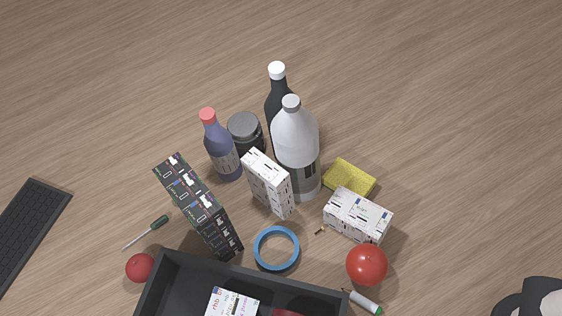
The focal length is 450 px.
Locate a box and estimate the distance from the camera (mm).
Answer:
[269, 182], 851 mm

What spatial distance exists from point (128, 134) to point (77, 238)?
283 millimetres

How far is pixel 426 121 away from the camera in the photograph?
1074 mm

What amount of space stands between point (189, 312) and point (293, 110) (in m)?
0.464

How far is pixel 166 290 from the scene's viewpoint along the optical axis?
36.52 inches

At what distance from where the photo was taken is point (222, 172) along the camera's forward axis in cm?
100.5

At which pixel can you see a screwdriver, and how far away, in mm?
(152, 226), 988 mm

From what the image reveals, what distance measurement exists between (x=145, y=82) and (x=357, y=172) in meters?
0.634

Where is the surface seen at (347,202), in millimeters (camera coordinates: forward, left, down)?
(912, -134, 91)

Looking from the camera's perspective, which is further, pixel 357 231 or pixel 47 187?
pixel 47 187

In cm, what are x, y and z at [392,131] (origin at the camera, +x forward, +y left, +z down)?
(106.9, -26.4, -6.2)

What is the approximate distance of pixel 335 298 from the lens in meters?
0.832

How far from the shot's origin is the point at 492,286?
0.872 m

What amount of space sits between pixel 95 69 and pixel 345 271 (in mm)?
885

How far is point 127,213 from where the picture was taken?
102.9cm

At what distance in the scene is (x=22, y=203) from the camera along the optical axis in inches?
41.37

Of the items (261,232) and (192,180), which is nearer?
(192,180)

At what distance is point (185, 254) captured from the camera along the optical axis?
887mm

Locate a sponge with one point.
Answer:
[348,178]

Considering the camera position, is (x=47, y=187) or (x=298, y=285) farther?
(x=47, y=187)
